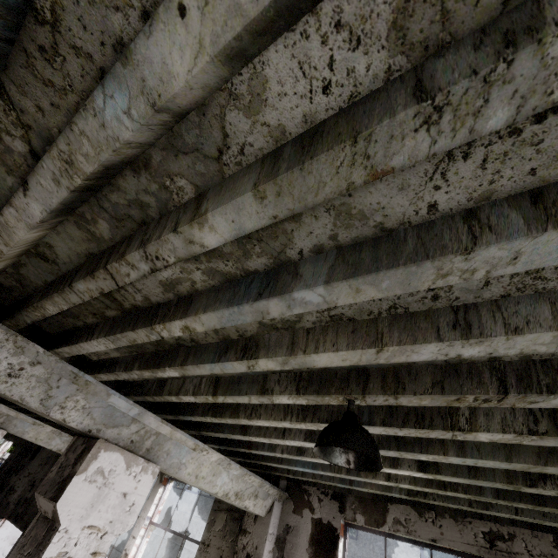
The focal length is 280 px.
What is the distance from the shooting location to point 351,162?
869 mm

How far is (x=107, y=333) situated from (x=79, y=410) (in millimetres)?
1019

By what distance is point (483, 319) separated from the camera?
50.3 inches

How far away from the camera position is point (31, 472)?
962 cm

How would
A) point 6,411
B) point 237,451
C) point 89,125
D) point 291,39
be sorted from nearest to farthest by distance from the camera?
1. point 291,39
2. point 89,125
3. point 237,451
4. point 6,411

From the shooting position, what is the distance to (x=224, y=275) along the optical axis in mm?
1671

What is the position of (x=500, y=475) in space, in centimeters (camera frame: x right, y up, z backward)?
(190, -169, -240)

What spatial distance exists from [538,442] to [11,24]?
3290mm

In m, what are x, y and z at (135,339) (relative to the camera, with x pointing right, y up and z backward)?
(-1.16, -0.49, -2.26)

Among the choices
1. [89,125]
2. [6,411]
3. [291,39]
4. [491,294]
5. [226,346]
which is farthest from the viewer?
[6,411]

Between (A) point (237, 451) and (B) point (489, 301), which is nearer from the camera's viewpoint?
(B) point (489, 301)

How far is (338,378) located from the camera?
2.06m

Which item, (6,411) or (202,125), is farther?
(6,411)

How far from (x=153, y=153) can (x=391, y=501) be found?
5038 mm

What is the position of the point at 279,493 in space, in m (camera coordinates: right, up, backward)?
(0.01, -3.49, -4.55)

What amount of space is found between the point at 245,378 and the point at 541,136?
2460 mm

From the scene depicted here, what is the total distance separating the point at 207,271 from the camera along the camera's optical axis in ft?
5.52

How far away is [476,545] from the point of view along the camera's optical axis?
127 inches

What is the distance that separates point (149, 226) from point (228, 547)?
5673 mm

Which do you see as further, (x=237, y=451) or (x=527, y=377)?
(x=237, y=451)

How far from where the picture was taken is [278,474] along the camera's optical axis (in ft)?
15.1

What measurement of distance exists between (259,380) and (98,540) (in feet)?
6.96

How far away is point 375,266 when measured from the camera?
1.16 m
